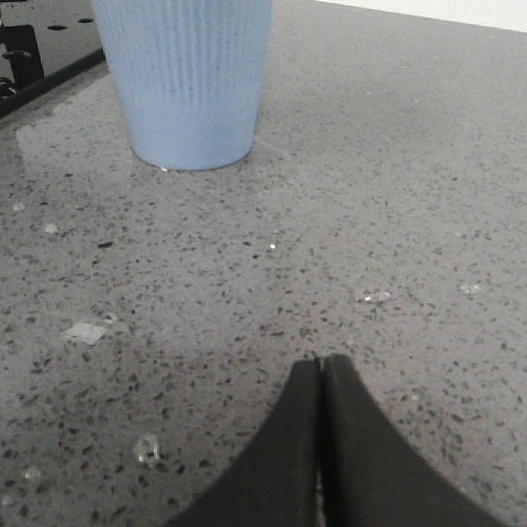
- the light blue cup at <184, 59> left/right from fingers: 5.2 centimeters left
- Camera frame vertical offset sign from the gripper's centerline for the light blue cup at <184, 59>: up
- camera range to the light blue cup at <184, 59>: 20.3 centimeters
